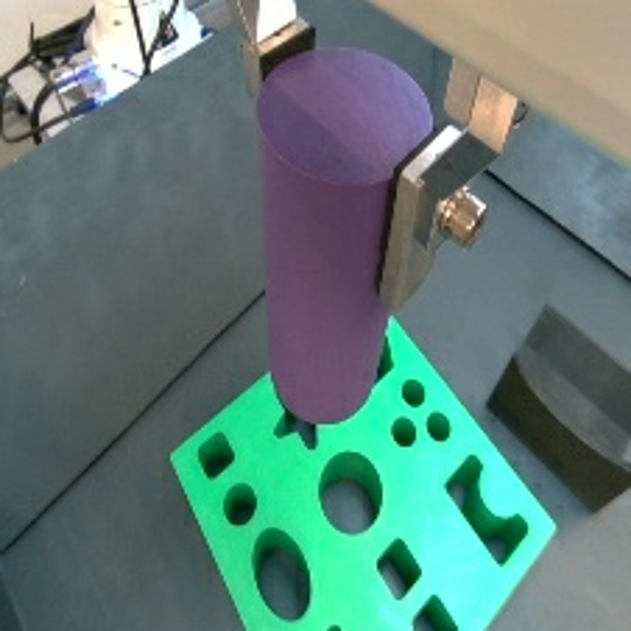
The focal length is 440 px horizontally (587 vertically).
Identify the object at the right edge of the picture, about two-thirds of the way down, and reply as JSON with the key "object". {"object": "dark block with a curved side"}
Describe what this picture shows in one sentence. A metal gripper holds a purple cylinder above a green board with variously shaped holes, with a dark block with a curved side lying nearby on a gray surface.
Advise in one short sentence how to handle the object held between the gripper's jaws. Keep a firm grip on its sides and hold it upright while lowering it.
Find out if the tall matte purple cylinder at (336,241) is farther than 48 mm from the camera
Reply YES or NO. YES
